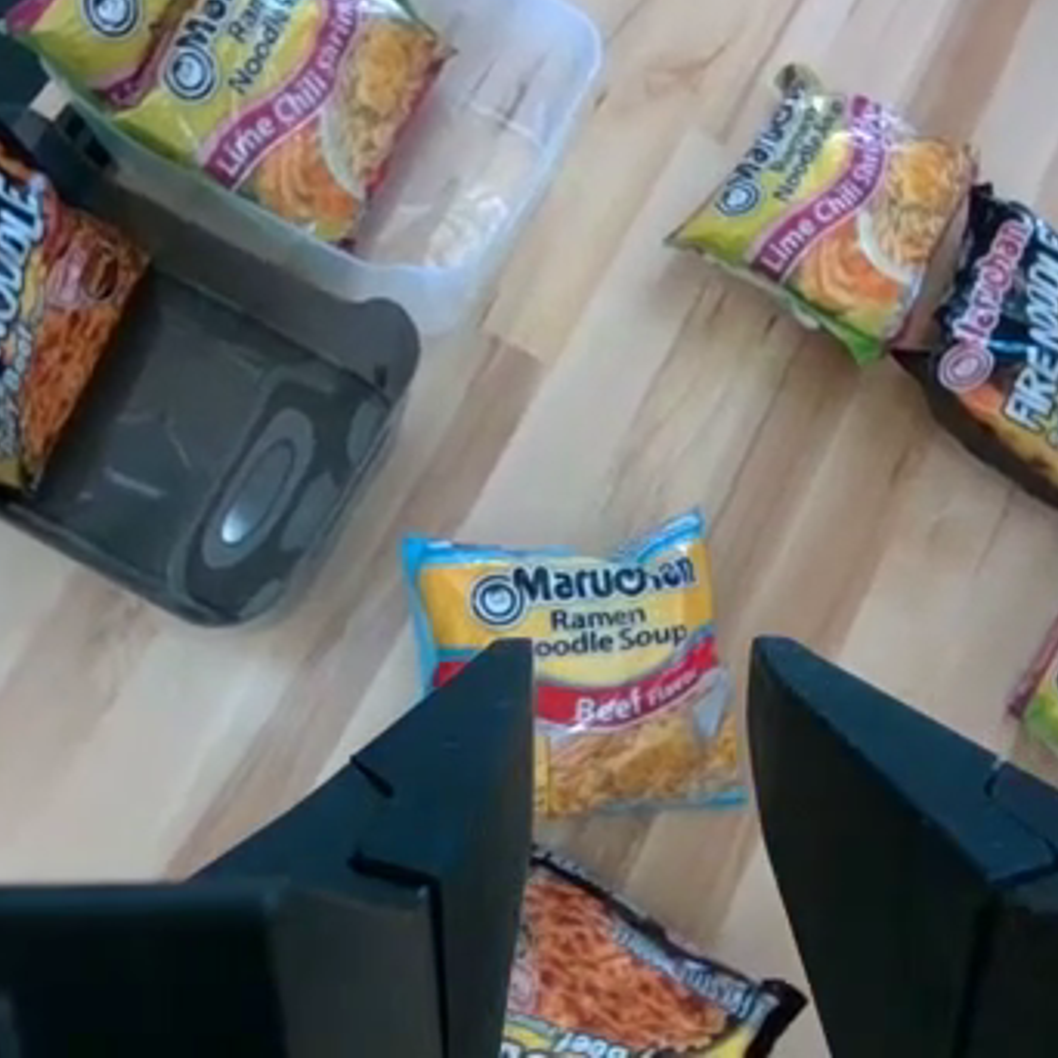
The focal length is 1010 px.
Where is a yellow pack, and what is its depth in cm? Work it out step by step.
Pixel: (610, 614)
Edge pixels: (562, 552), (587, 811)
Apparent span = √((587 − 562)² + (811 − 552)²) = 260 px
Actual span ≈ 10.1 cm
Distance from the camera = focal length × actual span ÷ apparent span = 1010 × 10.1 ÷ 260 = 39.2 cm
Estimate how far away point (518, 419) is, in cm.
45.7
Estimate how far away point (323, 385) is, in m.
0.442
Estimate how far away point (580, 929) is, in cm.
37.1
